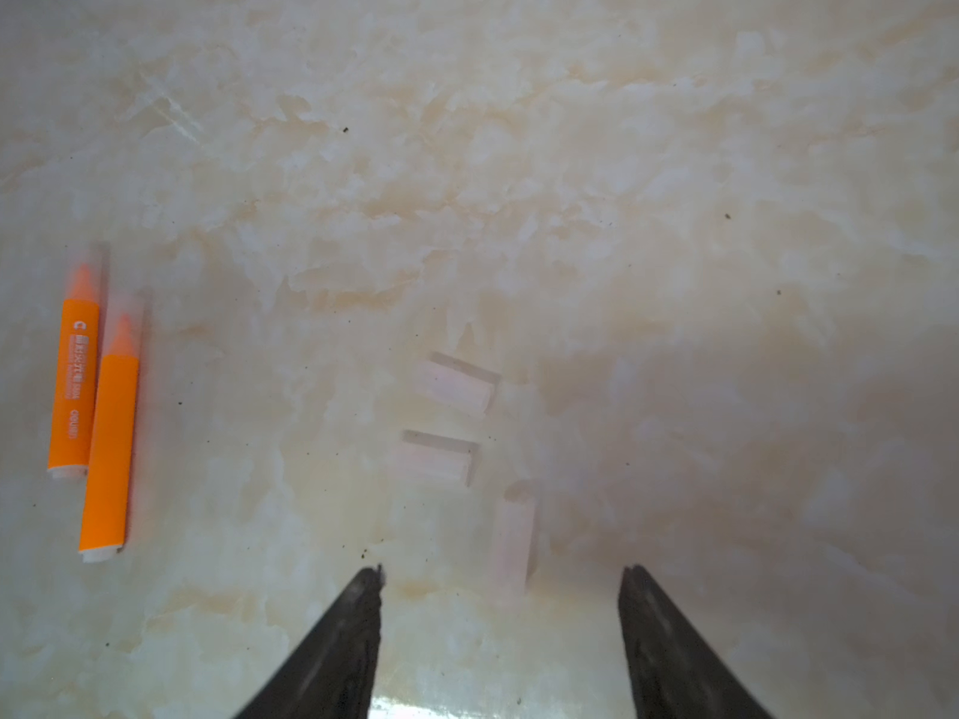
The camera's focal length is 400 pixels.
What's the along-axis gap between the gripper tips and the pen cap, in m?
The pen cap is 0.057 m ahead.
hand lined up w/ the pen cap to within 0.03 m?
no
